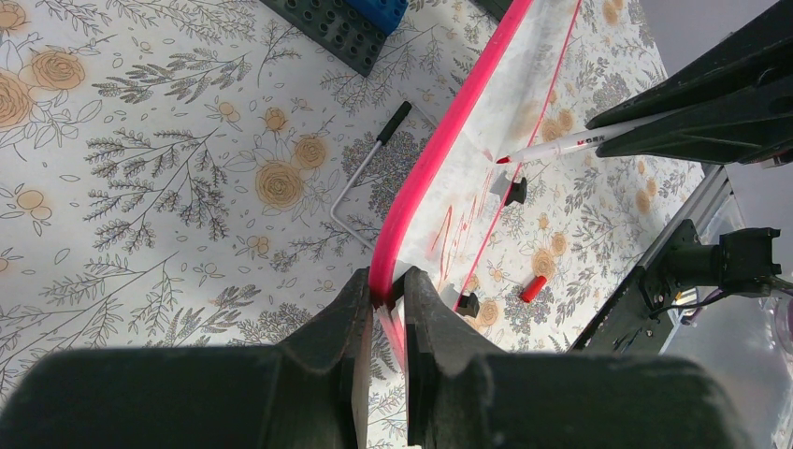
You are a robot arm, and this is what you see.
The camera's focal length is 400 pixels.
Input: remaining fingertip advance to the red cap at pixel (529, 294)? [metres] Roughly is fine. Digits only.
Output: 0.16
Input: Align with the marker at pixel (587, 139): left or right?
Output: right
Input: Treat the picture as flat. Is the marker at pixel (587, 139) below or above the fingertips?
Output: above
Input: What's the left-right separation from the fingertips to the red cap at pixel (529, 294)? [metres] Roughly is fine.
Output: right 0.15
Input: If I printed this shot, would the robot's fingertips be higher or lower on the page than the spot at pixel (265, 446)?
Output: higher
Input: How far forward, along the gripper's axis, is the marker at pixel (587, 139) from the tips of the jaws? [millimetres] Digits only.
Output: 101
